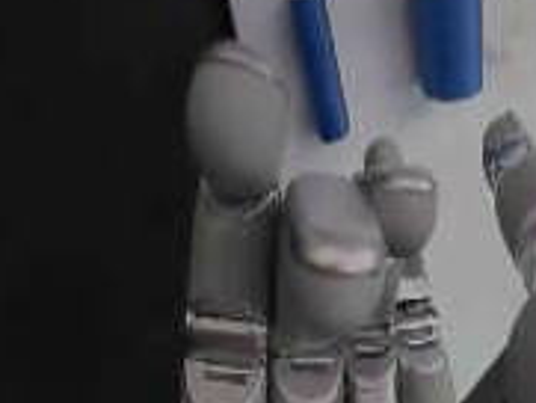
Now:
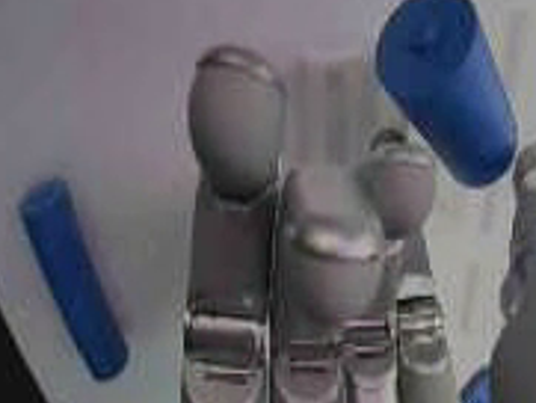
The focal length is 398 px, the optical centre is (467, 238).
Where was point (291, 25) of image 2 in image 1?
out of view
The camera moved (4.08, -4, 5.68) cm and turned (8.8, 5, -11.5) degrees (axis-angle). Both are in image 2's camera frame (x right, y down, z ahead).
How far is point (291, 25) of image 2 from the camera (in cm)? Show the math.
Same point in image 1: out of view, so can't triangulate
Depth by eye ≈ 11.8 cm
